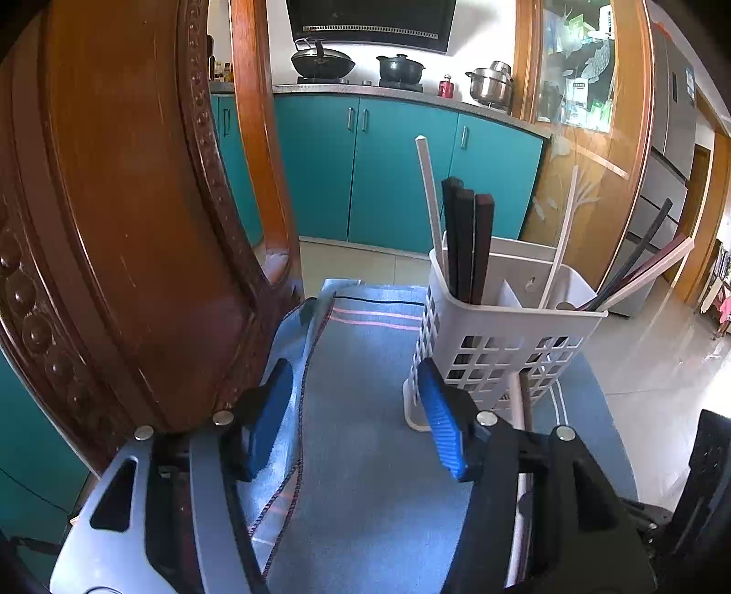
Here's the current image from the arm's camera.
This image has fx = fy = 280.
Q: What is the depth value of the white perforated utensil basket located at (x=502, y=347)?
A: About 16.1 cm from the camera.
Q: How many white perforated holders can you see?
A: I can see one white perforated holder.
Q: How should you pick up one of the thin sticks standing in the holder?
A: I should grip it gently near its upper end and lift it straight out along its length so the holder doesn't tip.
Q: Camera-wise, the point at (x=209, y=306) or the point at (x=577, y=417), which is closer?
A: The point at (x=209, y=306) is closer to the camera.
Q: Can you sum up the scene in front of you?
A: I see a white perforated holder with chopsticks and other thin sticks in it on a blue cloth, beside a carved wooden chair back, with a kitchen behind.
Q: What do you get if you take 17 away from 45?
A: 28
